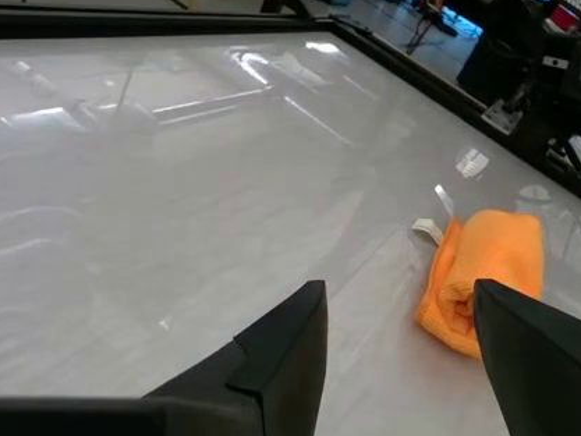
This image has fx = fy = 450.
Input: How far from the spot at pixel (25, 258) is the spot at pixel (156, 258)? (in cm)
Output: 5.7
Input: How far from the spot at pixel (580, 180) is the spot at pixel (414, 57)? (in cm)
Output: 33.5
Input: How far from the spot at pixel (357, 360) is the spot at pixel (241, 156)? (in cm)
Output: 18.5
Input: Where along the depth axis is the spot at pixel (43, 393), counting from the camera? (in cm)
Output: 18.5
Input: From where the camera sits, does the spot at pixel (414, 57) lie nearer than the spot at pixel (580, 180)? Return a boolean.
Output: false
